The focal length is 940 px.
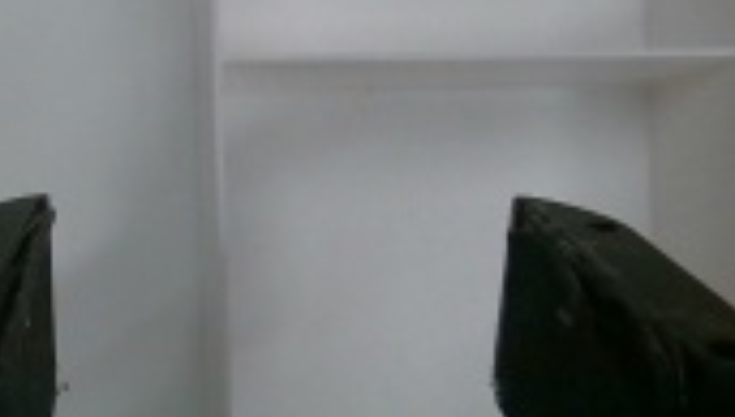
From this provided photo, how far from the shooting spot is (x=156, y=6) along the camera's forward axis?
0.149 metres

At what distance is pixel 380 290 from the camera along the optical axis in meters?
0.156

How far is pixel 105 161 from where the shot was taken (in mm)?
146

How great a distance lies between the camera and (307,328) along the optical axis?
15.3 cm

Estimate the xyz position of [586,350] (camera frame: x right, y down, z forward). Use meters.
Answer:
(0.019, 0.013, 0.089)

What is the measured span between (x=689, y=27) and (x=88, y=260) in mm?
102

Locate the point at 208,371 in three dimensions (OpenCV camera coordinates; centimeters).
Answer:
(-2.6, 2.6, 14.9)

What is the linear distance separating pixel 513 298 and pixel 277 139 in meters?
0.062

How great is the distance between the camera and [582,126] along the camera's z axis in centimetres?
16.5

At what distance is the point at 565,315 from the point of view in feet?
0.302

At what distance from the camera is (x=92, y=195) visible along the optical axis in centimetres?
14.5

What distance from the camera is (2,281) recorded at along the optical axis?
7.8cm

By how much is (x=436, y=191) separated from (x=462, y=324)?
22mm

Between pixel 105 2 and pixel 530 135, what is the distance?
74 mm

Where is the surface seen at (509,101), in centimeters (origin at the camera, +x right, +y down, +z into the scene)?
(2.3, -1.8, 16.2)

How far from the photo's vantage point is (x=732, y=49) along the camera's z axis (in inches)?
5.85

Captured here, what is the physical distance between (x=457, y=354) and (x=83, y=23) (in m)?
0.082

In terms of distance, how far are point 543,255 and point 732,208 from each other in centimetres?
6.4
